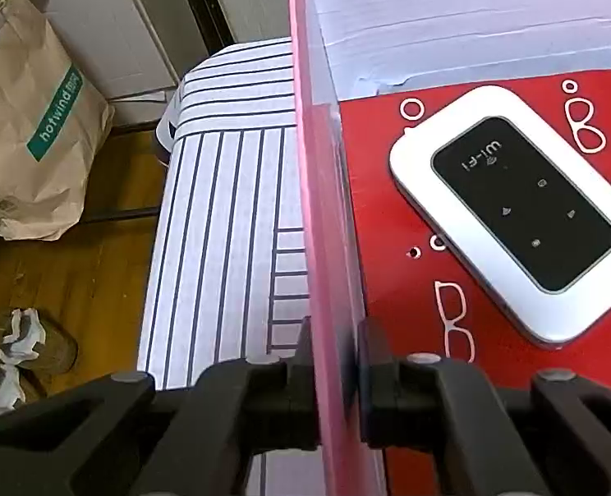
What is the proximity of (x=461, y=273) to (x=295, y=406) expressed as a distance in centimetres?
12.5

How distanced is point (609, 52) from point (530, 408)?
0.706ft

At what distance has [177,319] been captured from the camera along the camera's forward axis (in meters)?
0.244

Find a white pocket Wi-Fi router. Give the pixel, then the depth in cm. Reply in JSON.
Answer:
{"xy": [525, 211], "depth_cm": 19.9}

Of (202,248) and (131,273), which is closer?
(202,248)

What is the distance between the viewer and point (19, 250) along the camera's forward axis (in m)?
1.195

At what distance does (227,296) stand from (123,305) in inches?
34.51

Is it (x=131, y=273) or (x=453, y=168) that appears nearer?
(x=453, y=168)

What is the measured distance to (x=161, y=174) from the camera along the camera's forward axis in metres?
1.186

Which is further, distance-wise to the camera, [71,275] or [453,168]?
[71,275]

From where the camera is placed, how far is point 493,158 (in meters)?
0.210

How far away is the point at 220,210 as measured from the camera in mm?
270

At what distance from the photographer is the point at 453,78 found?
25.1cm

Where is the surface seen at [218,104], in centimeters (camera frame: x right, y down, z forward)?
(-4.5, -7.4, 30.9)

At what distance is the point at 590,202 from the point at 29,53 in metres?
0.915

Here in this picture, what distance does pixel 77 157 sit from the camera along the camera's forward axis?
96.2cm

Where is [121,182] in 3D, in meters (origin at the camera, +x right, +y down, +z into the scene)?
(-0.378, -0.129, 1.210)

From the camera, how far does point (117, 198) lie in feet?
3.871

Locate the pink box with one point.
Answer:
[319, 173]
